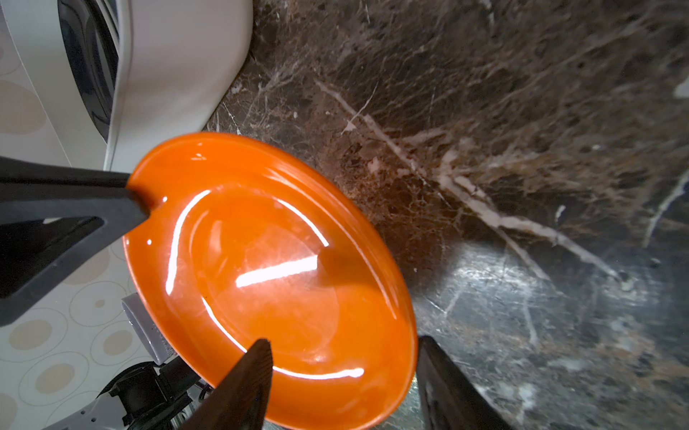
[INFO] end effector lateral offset to the orange plate located at <257, 256>: 4 centimetres to the left
[INFO] the orange plate located at <257, 256> offset from the gripper tips along pointing direction: 4 centimetres
